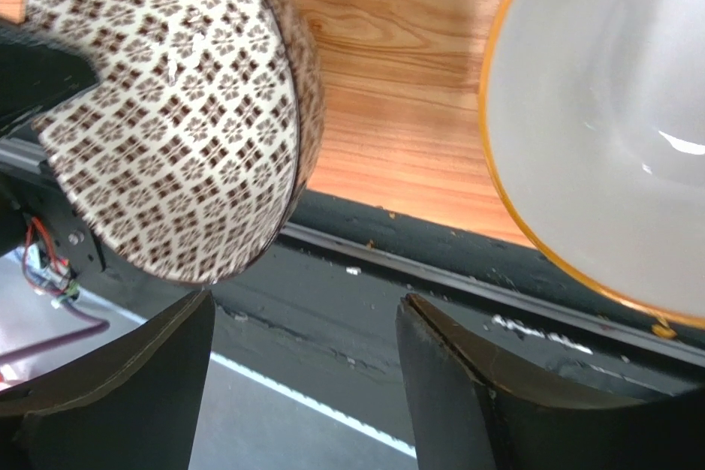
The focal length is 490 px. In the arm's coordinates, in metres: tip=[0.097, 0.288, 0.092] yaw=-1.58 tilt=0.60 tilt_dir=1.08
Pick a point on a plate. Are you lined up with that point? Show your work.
Plate: pixel (635, 79)
Going straight down, the gripper lands at: (404, 193)
Error right in the image ≈ 0.067 m
Error up in the image ≈ 0.058 m
Image right, in the arm's axes = (cos(yaw), sin(yaw)) = (cos(-1.58), sin(-1.58)) = (-0.009, -1.000)
Image up, in the arm's axes = (-sin(yaw), cos(yaw)) = (1.000, -0.009)
Move = error right · image right + error up · image up = 0.067 · (-0.009, -1.000) + 0.058 · (1.000, -0.009) = (0.057, -0.068) m
New position = tip + move = (0.097, 0.288) + (0.057, -0.068) = (0.154, 0.220) m
Length of the move = √(0.057² + (-0.068)²) = 0.089 m
Lined up (within 0.02 m)? 0.089 ≥ 0.02, so no
